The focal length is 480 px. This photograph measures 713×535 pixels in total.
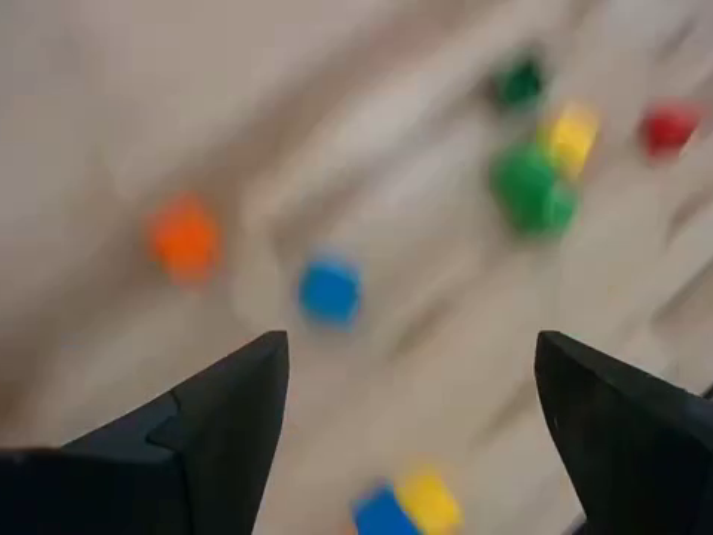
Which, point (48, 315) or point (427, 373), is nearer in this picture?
point (48, 315)

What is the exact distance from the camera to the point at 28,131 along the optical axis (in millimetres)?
265

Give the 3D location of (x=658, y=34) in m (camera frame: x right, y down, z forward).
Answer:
(0.224, -0.172, 0.346)

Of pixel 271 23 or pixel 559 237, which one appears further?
pixel 559 237

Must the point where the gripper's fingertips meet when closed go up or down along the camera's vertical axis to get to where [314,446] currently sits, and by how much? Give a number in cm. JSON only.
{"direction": "down", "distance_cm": 10.1}

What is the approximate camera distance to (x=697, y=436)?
60 millimetres

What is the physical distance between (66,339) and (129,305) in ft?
0.131

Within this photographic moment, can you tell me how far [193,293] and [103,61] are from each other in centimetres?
13.8

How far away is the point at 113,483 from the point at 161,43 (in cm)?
28.5

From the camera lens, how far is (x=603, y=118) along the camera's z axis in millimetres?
344

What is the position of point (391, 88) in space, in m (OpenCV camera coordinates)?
(0.023, -0.114, 0.307)

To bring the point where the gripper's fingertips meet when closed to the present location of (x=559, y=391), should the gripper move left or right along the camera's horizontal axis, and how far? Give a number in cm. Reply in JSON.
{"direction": "right", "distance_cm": 2.6}

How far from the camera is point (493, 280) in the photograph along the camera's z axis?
33.9 cm

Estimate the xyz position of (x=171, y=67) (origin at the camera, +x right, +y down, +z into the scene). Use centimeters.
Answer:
(-10.5, -11.4, 27.7)

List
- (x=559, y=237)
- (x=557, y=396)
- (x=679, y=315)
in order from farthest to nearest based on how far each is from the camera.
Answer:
(x=679, y=315)
(x=559, y=237)
(x=557, y=396)

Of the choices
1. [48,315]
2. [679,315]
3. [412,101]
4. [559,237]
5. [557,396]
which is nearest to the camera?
[557,396]

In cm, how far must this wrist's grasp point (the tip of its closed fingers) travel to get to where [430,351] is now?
23.3

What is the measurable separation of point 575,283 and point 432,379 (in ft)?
0.429

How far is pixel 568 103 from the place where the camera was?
0.336 m

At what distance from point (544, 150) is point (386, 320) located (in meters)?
0.156

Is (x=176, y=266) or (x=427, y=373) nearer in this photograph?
(x=176, y=266)

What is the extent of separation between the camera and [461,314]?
337 mm

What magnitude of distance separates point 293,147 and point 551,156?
16.9cm

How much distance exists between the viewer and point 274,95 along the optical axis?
0.956 ft

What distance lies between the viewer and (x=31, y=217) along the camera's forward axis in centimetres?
27.0

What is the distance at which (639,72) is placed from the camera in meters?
0.346

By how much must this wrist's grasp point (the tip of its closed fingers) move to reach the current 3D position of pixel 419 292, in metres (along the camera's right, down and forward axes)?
(0.029, -0.003, 0.219)
